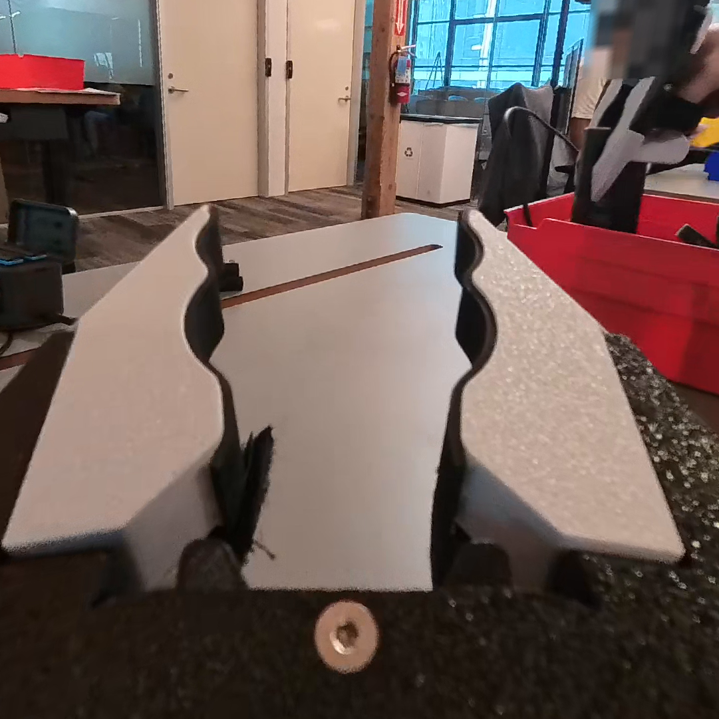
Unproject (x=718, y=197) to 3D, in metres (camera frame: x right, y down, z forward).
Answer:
(1.012, -0.471, 1.496)

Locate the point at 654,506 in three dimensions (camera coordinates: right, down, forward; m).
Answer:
(0.035, 0.017, 0.071)

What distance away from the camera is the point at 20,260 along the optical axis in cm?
39.3

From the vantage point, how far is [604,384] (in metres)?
0.085

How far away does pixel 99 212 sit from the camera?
3742 millimetres

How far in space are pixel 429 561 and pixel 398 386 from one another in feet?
0.473

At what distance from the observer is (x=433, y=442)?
1.041ft

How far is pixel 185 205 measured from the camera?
4.122m

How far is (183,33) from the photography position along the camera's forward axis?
11.843ft

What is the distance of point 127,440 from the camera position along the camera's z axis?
0.243 ft

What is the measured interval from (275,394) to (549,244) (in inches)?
9.27

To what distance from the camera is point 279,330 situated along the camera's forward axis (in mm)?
437

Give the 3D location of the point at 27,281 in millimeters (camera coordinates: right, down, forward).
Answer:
(-254, -62, 394)

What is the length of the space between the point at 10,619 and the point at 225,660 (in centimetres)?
2.4

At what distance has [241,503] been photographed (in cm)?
26.5
